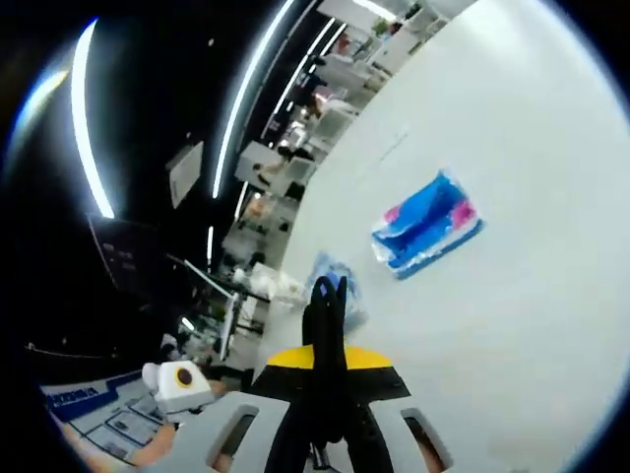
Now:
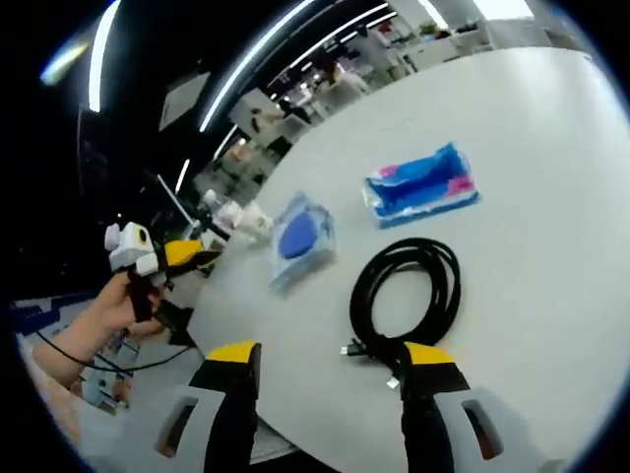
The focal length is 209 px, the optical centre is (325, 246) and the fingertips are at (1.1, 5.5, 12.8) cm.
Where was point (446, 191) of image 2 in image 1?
[450, 225]
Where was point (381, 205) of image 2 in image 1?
[393, 257]
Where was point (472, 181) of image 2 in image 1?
[473, 207]
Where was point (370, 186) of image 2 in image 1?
[378, 241]
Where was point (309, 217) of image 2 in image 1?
[335, 277]
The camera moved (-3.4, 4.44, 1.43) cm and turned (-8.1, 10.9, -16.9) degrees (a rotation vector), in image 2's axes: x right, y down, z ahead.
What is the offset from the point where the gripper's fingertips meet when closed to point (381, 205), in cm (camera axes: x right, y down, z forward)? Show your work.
Match in image 1: (393, 257)
Lens distortion: too large to triangulate
Depth by eye ~ 24.8 cm
Right of the camera ~ 6.9 cm
Down from the camera ~ -5.1 cm
From the fingertips = (right, down, depth) - fingertips = (6.9, -5.1, 24.8) - (1.1, 5.5, 12.8) = (5.8, -10.6, 12.0) cm
Between the fingers? no
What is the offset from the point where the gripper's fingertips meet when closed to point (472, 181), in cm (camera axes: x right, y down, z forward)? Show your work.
Match in image 1: (473, 207)
Lens distortion: too large to triangulate
Depth by eye ~ 17.5 cm
Right of the camera ~ 15.8 cm
Down from the camera ~ -6.9 cm
From the fingertips = (right, down, depth) - fingertips = (15.8, -6.9, 17.5) - (1.1, 5.5, 12.8) = (14.7, -12.4, 4.7) cm
Between the fingers? no
